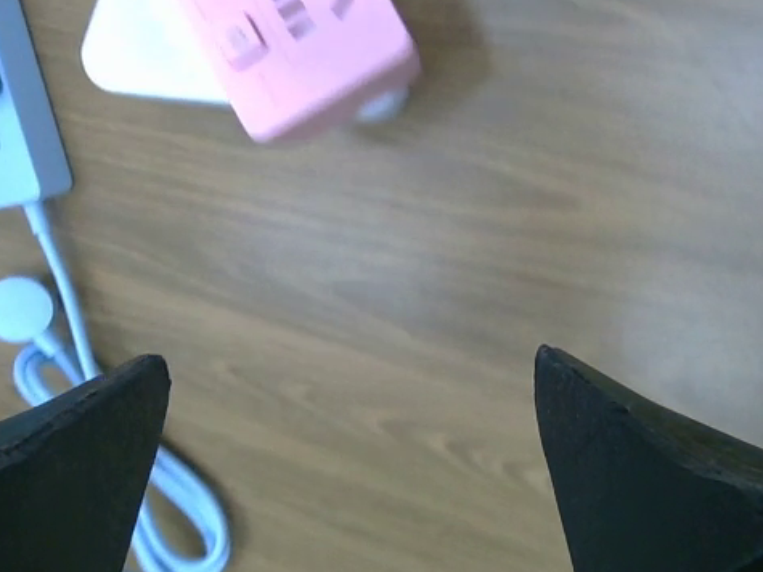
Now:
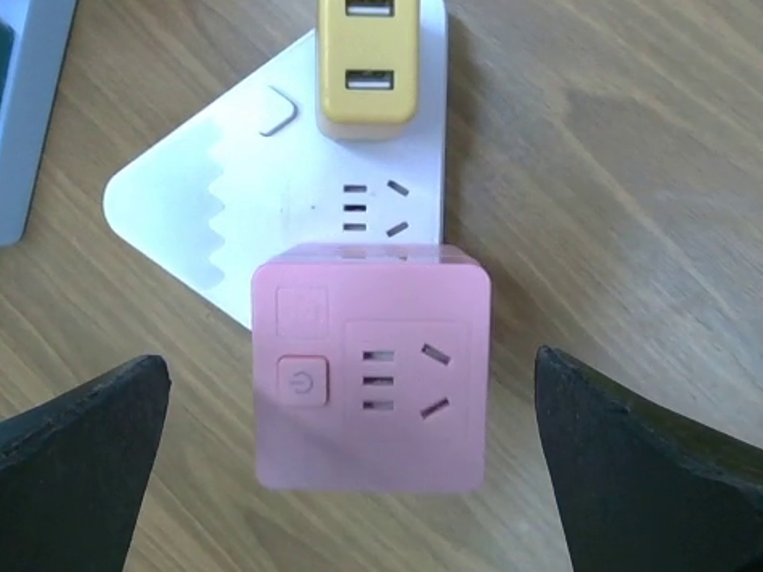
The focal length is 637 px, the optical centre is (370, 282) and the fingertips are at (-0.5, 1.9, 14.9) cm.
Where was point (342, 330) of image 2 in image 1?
out of view
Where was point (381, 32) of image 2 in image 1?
out of view
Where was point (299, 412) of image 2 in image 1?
[250, 65]
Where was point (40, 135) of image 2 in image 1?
[43, 91]
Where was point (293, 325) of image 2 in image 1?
[211, 4]
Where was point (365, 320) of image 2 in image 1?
out of view
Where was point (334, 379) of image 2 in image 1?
[260, 25]
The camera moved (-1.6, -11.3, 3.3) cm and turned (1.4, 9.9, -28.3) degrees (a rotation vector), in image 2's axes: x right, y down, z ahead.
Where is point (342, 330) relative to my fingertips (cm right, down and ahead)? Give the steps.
In image 1: out of view, so can't triangulate
Estimated depth ≈ 15.6 cm
Right of the camera = (x - centre x) * depth / focal length = (342 - 370) * 15.6 / 637 = -0.7 cm
Down from the camera = (y - centre y) * depth / focal length = (330 - 282) * 15.6 / 637 = 1.2 cm
From the fingertips = (right, down, depth) - fingertips = (-0.7, 1.2, 15.6) - (-0.5, 1.9, 14.9) = (-0.2, -0.7, 0.7) cm
If I closed now, would that point be between the fingertips? maybe
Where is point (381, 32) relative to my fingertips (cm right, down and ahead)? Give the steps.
In image 1: out of view, so can't triangulate
Estimated depth ≈ 15.8 cm
Right of the camera = (x - centre x) * depth / focal length = (381 - 370) * 15.8 / 637 = 0.3 cm
Down from the camera = (y - centre y) * depth / focal length = (32 - 282) * 15.8 / 637 = -6.2 cm
From the fingertips = (right, down, depth) - fingertips = (0.3, -6.2, 15.8) - (-0.5, 1.9, 14.9) = (0.8, -8.1, 0.9) cm
If I closed now, would that point be between the fingertips? no
